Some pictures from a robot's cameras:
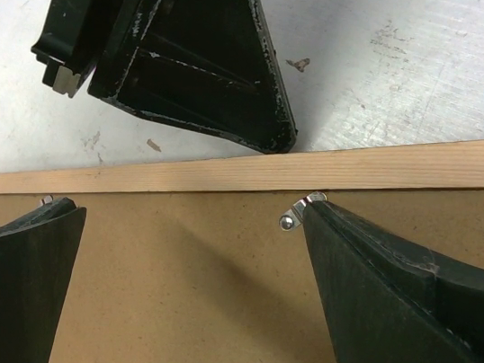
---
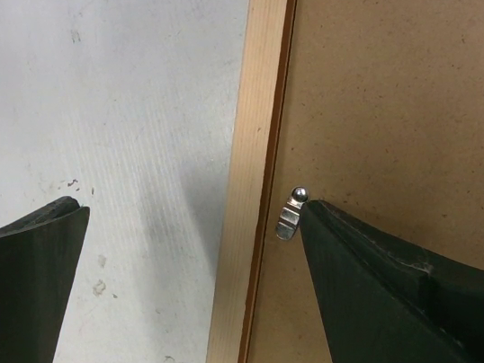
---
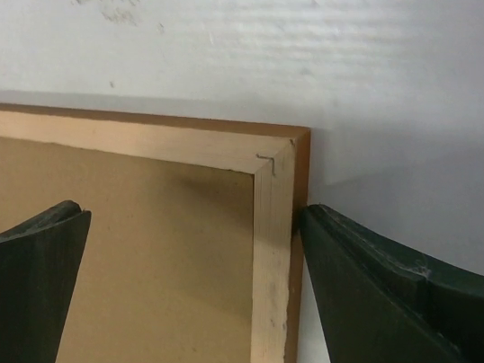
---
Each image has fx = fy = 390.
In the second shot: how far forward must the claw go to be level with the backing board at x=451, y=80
0.018 m
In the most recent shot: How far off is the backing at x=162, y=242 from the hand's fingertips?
0.049 m
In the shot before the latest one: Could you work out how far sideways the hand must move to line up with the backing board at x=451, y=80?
0.084 m right
